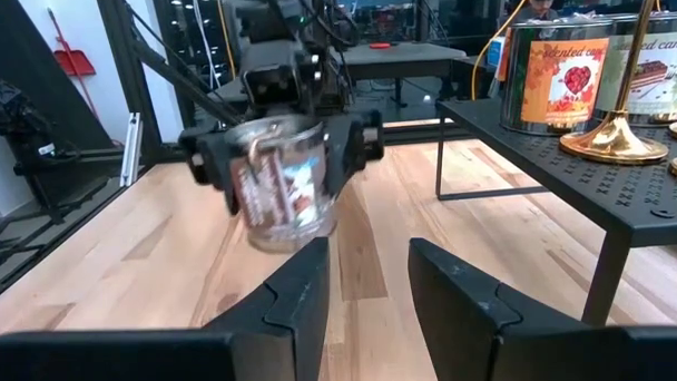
What's the distance to pixel (257,292) from the camera position? Use a full sentence.
Answer:
The distance from the camera to pixel (257,292) is 7.1 cm.
does pixel (205,96) sit further than 200 cm away from the lens
Answer yes or no.
Answer:
no
Compare the depth of pixel (553,152) and pixel (460,312). Which is farther? Use a full sentence.
Answer:
Comparing pixel (460,312) and pixel (553,152), the more distant object is pixel (553,152).
